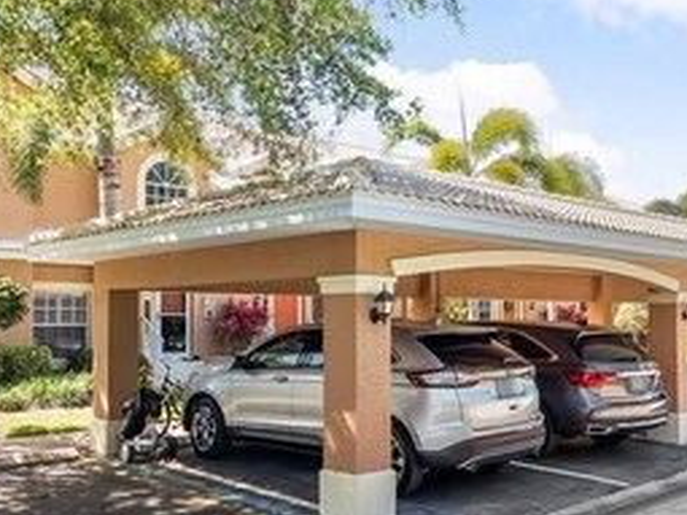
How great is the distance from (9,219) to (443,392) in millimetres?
15944

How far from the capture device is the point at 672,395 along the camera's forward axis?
480 inches

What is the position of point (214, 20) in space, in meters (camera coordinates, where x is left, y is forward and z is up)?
(1.31, 8.56, 2.39)

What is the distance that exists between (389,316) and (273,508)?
2370mm

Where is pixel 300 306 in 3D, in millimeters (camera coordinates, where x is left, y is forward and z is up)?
(1276, 24442, -1512)

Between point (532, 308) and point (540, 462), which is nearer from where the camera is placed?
point (540, 462)

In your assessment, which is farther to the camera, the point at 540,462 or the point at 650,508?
the point at 540,462

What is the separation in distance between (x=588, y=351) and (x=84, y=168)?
50.4ft

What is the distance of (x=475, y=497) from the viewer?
8.63m

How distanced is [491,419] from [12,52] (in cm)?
754

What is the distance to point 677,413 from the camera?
12.1 m

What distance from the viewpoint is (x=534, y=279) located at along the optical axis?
1484 cm

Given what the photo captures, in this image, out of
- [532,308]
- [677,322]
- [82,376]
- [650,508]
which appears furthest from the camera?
[532,308]

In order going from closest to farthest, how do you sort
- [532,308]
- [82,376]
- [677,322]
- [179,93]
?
[179,93], [677,322], [82,376], [532,308]

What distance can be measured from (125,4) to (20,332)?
499 inches

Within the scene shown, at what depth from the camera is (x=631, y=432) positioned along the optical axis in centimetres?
1107

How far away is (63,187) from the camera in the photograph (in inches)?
875

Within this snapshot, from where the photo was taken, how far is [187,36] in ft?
31.4

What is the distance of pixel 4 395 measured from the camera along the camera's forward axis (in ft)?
51.9

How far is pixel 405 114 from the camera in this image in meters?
8.67

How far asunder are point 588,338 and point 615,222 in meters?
1.68

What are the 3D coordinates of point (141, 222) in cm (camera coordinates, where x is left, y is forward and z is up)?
(240, 983, 39)
